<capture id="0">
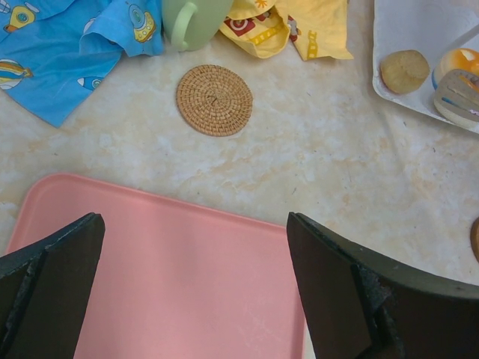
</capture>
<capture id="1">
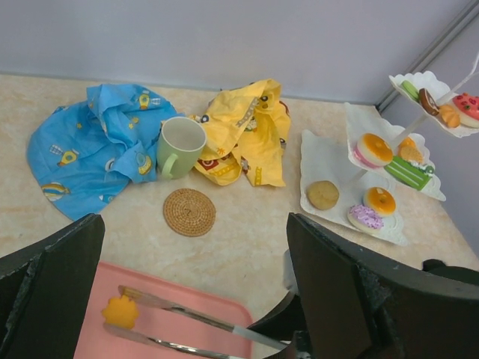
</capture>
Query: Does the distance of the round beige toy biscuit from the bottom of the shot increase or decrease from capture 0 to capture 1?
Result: Decrease
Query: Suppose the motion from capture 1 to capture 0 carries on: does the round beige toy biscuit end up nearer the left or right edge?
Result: Right
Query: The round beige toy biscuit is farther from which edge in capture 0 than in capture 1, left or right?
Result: Left
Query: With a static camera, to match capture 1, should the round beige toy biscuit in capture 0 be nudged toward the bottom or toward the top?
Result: Toward the bottom
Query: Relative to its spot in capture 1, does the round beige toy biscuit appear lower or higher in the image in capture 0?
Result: Higher
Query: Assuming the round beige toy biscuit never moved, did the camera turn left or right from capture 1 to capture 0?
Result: Left
